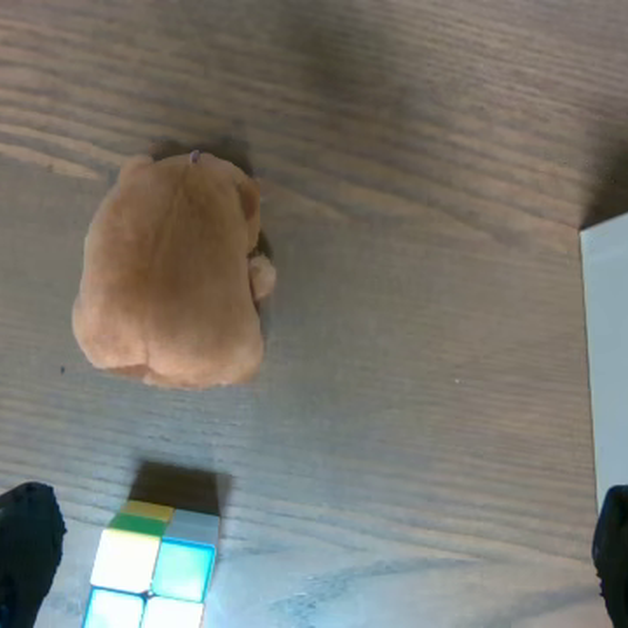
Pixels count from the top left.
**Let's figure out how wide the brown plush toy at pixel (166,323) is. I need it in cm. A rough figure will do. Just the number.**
9

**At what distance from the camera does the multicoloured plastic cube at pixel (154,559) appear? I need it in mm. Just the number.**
252

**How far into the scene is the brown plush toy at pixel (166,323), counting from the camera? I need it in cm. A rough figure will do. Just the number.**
23

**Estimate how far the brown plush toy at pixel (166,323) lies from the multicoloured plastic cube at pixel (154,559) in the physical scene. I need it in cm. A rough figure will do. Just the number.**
11

